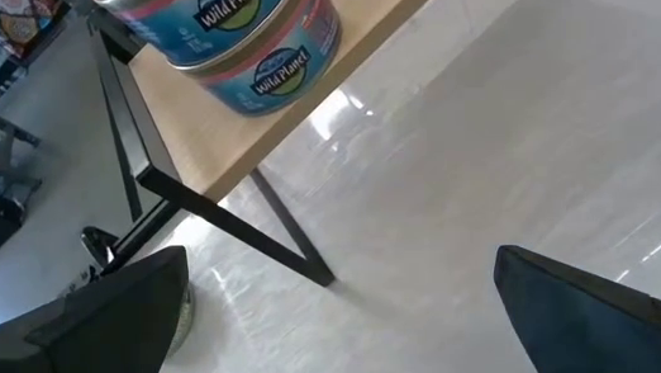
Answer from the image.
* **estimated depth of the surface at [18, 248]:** 2.64m
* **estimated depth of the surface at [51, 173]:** 2.89m
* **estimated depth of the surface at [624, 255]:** 0.24m
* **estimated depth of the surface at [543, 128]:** 0.30m
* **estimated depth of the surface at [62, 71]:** 3.79m
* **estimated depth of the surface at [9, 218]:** 2.80m
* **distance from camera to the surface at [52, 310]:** 0.07m
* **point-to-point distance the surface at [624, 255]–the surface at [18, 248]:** 3.34m
